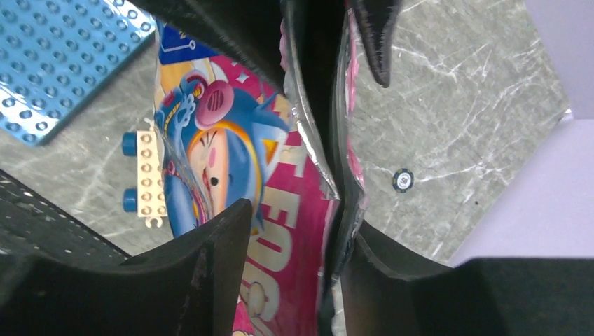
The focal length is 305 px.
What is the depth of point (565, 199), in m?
0.525
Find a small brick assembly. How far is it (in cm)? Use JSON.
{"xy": [147, 175], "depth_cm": 33.3}
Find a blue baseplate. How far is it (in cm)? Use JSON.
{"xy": [63, 56], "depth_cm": 29.6}
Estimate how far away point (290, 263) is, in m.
0.131
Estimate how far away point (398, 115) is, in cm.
46.7
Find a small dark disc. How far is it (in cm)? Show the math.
Location: (402, 180)
Edge pixels: (402, 168), (402, 192)
Size in pixels = 192 - 168 = 24 px
Actual size: about 3.9 cm
Distance = focal length * actual size / size in pixels = 305 * 3.9 / 24 = 49.6 cm
